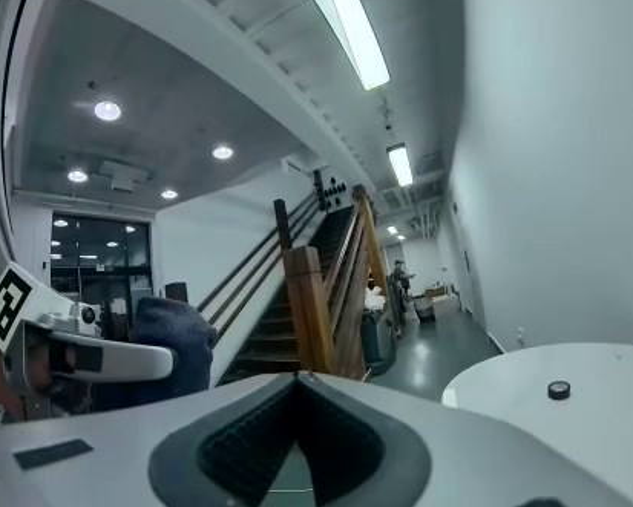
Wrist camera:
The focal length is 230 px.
1. Pick the farther one: pixel (291, 366) or pixel (261, 337).
A. pixel (261, 337)
B. pixel (291, 366)
A
2. the depth at pixel (429, 58)?
A. 0.9 m
B. 1.5 m
B
3. distance pixel (483, 245) and pixel (161, 334)
A. 2.7 m
B. 6.3 m
C. 4.2 m
A
4. distance camera pixel (483, 245)
A. 1.3 m
B. 2.2 m
B
5. Depth estimate for pixel (500, 146), please.
A. 1.1 m
B. 2.2 m
A
6. is the camera less than 0.3 m away from pixel (161, 334)
A. No
B. Yes
B
